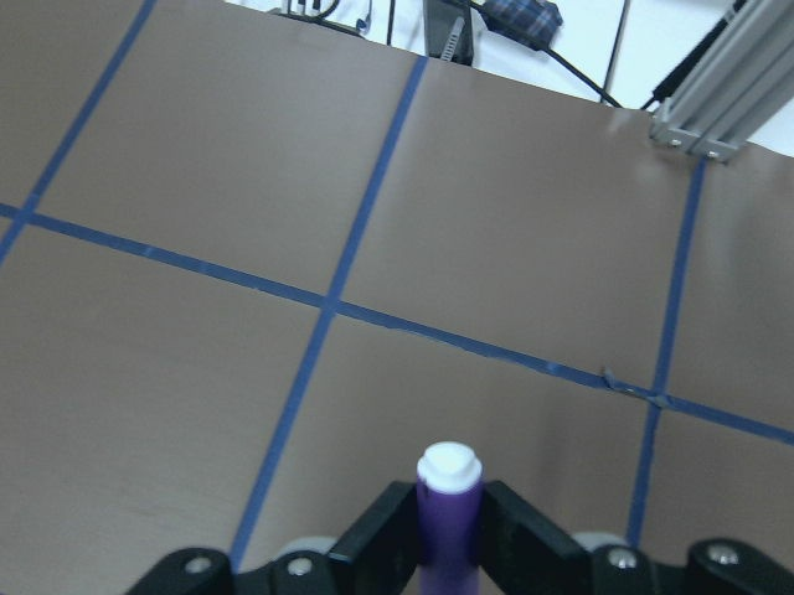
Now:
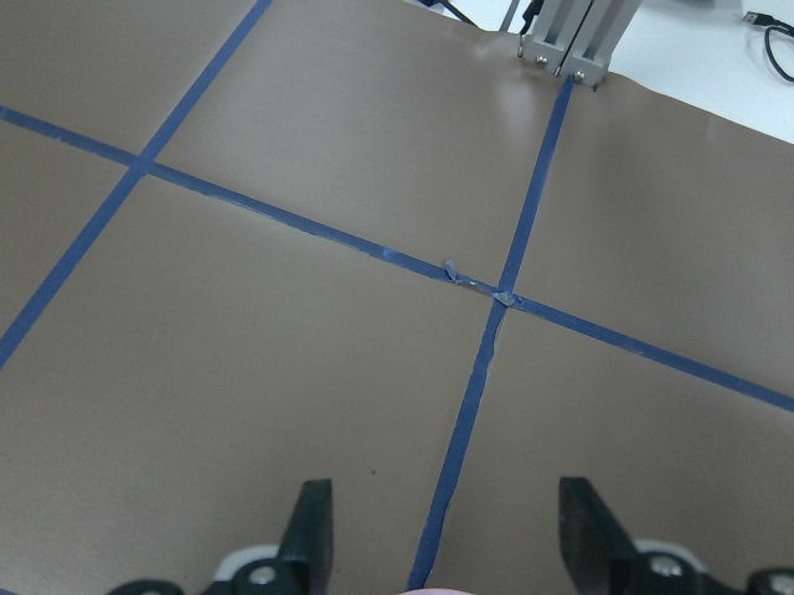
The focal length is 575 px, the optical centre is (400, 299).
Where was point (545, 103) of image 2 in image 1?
[678, 185]
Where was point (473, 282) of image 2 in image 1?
[629, 387]
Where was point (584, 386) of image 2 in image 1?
[735, 479]
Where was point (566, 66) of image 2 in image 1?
[699, 146]
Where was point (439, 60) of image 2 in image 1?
[573, 150]
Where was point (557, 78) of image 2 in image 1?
[689, 156]
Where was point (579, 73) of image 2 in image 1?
[713, 153]
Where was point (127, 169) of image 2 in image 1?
[319, 310]
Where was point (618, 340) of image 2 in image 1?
[763, 432]
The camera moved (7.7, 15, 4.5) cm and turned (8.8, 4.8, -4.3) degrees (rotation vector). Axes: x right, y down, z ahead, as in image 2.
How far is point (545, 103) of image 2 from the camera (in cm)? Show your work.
In image 1: (678, 185)
Lens distortion: small
With the camera's turn undone = (678, 185) rotated by (-8.8, -4.8, 4.3) degrees = (621, 295)
Disparity in y = 295 - 103 = 192 px
Pixels from centre = 295 - 299 = -4 px
Depth = (focal length * move down - pixels from centre * move ahead) / disparity = (575 * 15 - (-4) * 4.5) / 192 = (8625 - (-18)) / 192 = 8643 / 192 = 45.0 cm
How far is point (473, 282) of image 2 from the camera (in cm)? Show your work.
In image 1: (629, 387)
Lens distortion: small
With the camera's turn undone = (629, 387) rotated by (-8.8, -4.8, 4.3) degrees = (572, 492)
Disparity in y = 492 - 282 = 210 px
Pixels from centre = 492 - 299 = 193 px
Depth = (focal length * move down - pixels from centre * move ahead) / disparity = (575 * 15 - 193 * 4.5) / 210 = (8625 - 868.5) / 210 = 7756.5 / 210 = 36.9 cm
